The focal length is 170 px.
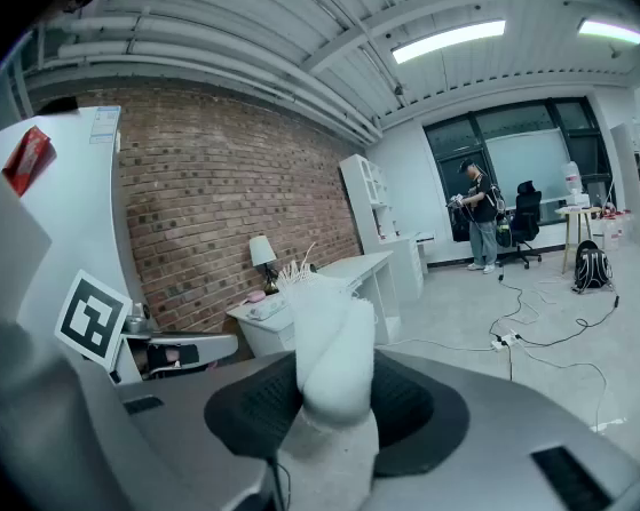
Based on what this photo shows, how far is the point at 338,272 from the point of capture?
133.2 cm

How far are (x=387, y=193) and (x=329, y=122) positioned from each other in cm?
160.9

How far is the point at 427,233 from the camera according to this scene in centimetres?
253.1

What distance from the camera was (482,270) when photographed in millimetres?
2046

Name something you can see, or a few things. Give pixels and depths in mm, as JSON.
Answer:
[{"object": "small white soft roll", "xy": [333, 353], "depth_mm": 82}]

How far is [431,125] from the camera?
2.564 meters

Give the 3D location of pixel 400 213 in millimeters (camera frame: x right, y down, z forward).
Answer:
(1546, -836, 3124)

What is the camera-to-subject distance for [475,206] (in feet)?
6.180

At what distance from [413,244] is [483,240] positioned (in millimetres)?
1146

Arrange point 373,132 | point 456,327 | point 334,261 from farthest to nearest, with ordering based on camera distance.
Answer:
1. point 373,132
2. point 334,261
3. point 456,327

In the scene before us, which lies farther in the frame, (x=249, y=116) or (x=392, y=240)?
(x=392, y=240)

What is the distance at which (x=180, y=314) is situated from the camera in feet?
2.710

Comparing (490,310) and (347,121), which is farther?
(347,121)

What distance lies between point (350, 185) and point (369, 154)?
1.588m

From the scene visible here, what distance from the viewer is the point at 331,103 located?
1898 mm

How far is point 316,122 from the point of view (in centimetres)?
212.0

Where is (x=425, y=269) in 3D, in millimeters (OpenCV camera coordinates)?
(1896, 239, 2803)

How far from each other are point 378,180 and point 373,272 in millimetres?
2035
